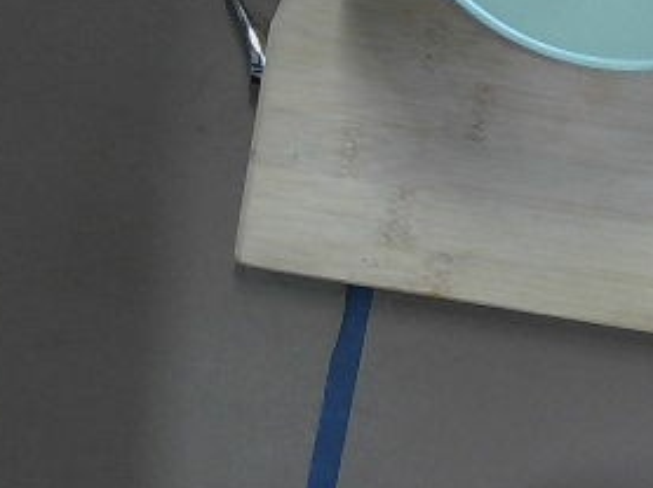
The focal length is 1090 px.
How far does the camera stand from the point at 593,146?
0.356 meters

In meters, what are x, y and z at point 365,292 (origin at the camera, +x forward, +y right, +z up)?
(0.373, 0.013, -0.016)

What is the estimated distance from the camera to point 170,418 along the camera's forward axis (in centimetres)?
38.1

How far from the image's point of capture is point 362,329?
0.375 meters

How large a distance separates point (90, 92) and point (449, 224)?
127 millimetres

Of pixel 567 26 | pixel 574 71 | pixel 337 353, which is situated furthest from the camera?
pixel 337 353

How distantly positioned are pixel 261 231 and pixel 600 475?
5.70 inches

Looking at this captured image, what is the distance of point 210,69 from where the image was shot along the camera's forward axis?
0.361 m

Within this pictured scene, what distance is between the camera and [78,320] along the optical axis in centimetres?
37.6

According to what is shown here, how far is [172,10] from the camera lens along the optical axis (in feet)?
1.175

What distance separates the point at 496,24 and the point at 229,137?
0.387ft

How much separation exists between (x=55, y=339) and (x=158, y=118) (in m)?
0.082

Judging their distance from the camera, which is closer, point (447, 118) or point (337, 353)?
point (447, 118)

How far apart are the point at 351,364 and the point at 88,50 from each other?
0.138 metres

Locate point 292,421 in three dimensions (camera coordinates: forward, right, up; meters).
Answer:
(0.381, -0.011, -0.060)

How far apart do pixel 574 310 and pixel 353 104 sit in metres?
0.102

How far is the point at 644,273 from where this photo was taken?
364 millimetres

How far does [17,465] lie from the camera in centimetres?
38.4

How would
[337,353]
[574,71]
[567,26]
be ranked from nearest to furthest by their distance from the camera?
1. [567,26]
2. [574,71]
3. [337,353]

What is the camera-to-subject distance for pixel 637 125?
1.164 ft

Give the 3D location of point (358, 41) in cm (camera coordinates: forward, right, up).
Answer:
(35.0, 1.0, 6.6)

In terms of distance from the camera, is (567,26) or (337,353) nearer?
(567,26)

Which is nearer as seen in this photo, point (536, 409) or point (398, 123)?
point (398, 123)
